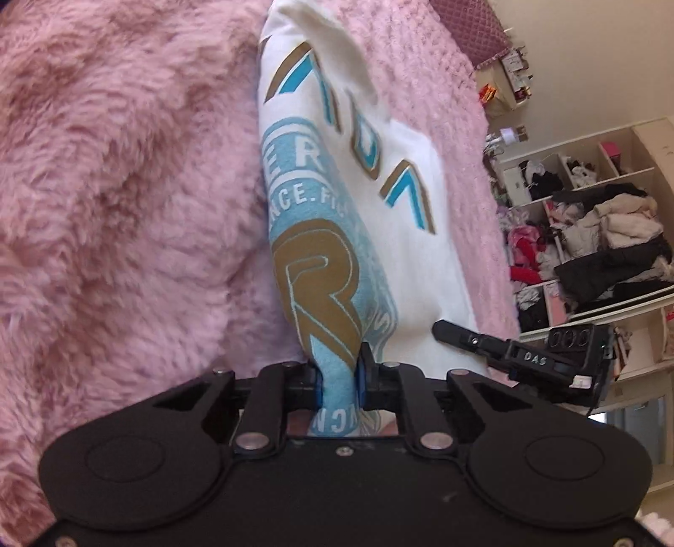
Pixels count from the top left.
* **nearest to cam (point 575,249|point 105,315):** Point 105,315
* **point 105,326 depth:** 77 mm
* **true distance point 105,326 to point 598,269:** 2533 mm
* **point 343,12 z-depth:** 327 mm
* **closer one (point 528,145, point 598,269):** Point 598,269
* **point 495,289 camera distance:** 601 mm
